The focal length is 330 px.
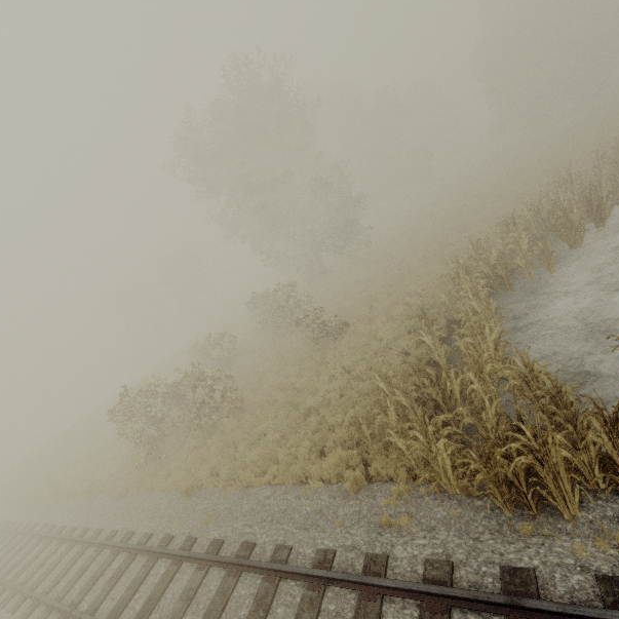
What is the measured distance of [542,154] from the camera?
84.6ft

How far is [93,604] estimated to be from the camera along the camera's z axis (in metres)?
8.00

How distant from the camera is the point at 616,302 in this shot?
8.94m

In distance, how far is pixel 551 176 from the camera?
20.1 meters

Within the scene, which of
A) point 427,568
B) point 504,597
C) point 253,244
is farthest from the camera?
point 253,244

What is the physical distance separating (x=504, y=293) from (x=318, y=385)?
25.1ft

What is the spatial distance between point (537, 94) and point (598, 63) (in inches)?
205

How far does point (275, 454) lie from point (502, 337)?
7.68 metres

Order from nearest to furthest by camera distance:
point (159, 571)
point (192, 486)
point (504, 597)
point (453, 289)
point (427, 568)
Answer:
point (504, 597) < point (427, 568) < point (159, 571) < point (192, 486) < point (453, 289)

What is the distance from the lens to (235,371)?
19.3 meters

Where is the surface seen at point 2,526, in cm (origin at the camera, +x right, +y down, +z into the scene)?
(-1530, 1078, 1622)

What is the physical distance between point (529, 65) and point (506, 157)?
11.6 m

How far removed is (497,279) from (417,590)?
34.4ft

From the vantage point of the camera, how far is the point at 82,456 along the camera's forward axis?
2069cm

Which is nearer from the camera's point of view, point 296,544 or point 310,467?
point 296,544

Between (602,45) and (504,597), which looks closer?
(504,597)

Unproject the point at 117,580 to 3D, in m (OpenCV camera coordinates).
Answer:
(-4.88, 6.88, 8.33)

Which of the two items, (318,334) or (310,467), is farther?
(318,334)

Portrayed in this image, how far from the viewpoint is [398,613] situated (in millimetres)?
4705
